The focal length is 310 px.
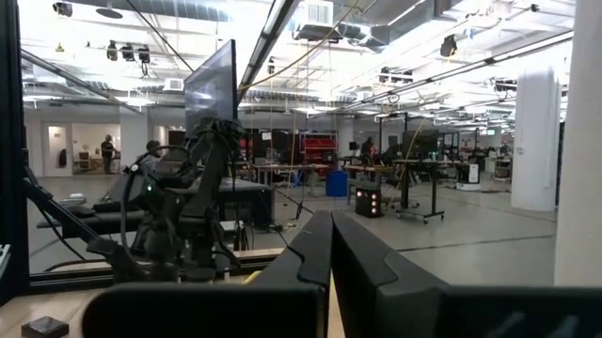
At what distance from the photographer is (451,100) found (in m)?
5.394

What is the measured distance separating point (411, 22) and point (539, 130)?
2699 mm

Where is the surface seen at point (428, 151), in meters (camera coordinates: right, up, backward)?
(2.140, 0.340, -5.181)

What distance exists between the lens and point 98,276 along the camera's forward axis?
666 mm

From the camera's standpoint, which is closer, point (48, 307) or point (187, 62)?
point (48, 307)

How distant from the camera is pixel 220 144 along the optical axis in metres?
0.743

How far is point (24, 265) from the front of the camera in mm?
618

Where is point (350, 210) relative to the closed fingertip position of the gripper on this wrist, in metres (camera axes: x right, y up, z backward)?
(0.767, -0.616, -4.850)

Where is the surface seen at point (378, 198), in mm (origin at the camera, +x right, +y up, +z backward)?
(1185, -420, -4760)

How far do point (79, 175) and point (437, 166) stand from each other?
5.836m

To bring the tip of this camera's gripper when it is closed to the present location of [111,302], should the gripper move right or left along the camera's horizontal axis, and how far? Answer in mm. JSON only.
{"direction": "left", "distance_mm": 33}

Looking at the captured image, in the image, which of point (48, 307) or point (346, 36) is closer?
point (48, 307)

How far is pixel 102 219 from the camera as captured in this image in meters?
1.045

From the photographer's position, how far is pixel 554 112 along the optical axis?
4.439 meters

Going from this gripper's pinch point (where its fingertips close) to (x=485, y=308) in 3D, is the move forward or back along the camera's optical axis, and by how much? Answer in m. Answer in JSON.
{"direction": "back", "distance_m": 0.074}

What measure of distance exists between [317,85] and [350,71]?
607 millimetres

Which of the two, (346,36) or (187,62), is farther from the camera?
(187,62)

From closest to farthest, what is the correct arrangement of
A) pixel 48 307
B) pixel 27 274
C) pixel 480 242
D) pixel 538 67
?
pixel 48 307 → pixel 27 274 → pixel 480 242 → pixel 538 67

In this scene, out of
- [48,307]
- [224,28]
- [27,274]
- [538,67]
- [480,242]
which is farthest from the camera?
[538,67]

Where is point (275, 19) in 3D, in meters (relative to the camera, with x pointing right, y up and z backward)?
(-0.276, 1.545, -3.085)

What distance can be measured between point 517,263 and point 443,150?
275.9 centimetres

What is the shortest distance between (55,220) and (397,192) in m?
5.464

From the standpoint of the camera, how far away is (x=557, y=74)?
172.25 inches

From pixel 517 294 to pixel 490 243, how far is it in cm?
436.2

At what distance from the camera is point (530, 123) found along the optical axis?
4632 millimetres

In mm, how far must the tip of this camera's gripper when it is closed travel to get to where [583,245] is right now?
178

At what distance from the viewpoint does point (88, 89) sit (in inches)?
186.74
